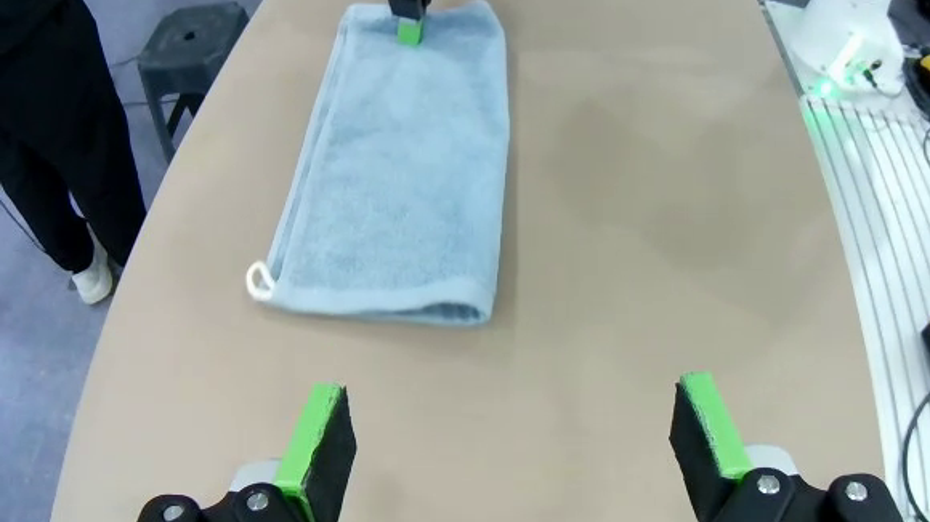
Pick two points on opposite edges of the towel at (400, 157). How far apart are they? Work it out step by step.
Real size ~ 17.3 cm
Opposite edges: (302, 149), (503, 167)
Apparent size = sqrt((503 - 302)**2 + (167 - 149)**2) = 202 px
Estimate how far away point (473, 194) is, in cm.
45.7
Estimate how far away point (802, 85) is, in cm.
77.1
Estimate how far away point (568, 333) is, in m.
0.398
